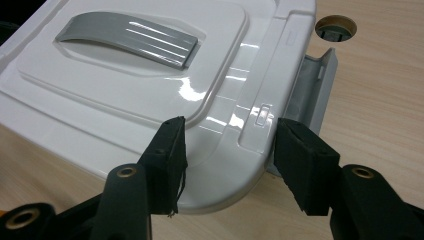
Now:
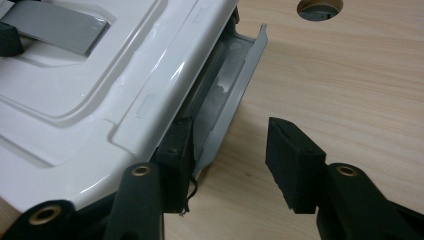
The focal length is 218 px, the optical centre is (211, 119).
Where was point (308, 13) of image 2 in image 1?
[323, 32]
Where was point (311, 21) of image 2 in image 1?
[328, 41]
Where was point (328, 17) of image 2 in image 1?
[340, 37]
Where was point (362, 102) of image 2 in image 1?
[374, 119]
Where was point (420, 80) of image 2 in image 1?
[423, 103]
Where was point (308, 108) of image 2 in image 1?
[327, 121]
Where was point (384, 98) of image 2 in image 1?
[392, 116]
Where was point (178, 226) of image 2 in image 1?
[210, 221]
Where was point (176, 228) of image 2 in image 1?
[208, 223]
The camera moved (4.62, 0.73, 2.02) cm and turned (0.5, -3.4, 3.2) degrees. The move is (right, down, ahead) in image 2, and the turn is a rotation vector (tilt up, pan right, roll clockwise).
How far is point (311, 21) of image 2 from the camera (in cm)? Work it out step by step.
Match in image 1: (328, 41)
Lens distortion: small
With the camera's turn undone = (328, 41) rotated by (-0.5, 3.4, -3.2) degrees = (340, 34)
Disparity in x = 340 - 311 = 29 px
Pixels from centre = 340 - 211 = 129 px
Depth = (focal length · move right - pixels from centre · move ahead) / disparity = (218 · 4.62 - 129 · 2.02) / 29 = (1007.16 - 260.58) / 29 = 746.58 / 29 = 25.7 cm
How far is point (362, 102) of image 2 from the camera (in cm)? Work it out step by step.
Match in image 1: (374, 119)
Lens distortion: small
With the camera's turn undone = (374, 119) rotated by (-0.5, 3.4, -3.2) degrees = (395, 111)
Disparity in x = 395 - 362 = 33 px
Pixels from centre = 395 - 211 = 184 px
Depth = (focal length · move right - pixels from centre · move ahead) / disparity = (218 · 4.62 - 184 · 2.02) / 33 = (1007.16 - 371.68) / 33 = 635.48 / 33 = 19.3 cm
